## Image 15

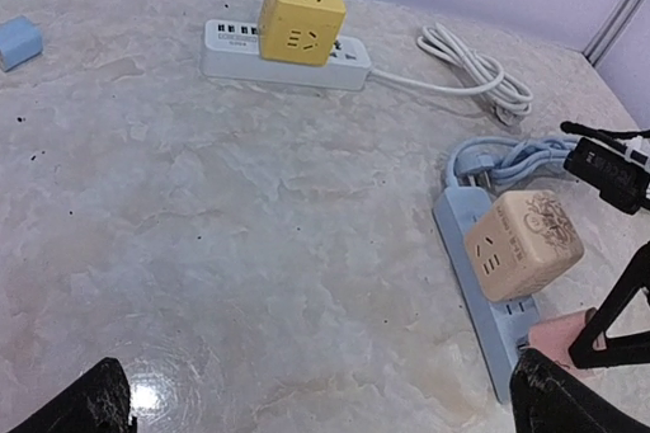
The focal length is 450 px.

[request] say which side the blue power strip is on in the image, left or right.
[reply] right
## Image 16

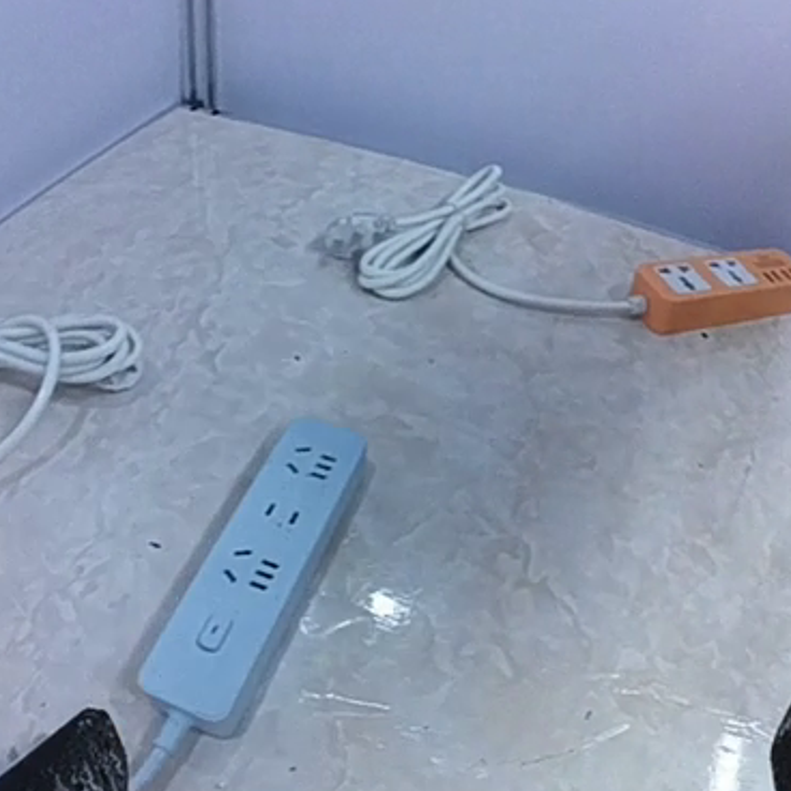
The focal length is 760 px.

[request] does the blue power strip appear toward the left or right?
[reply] left
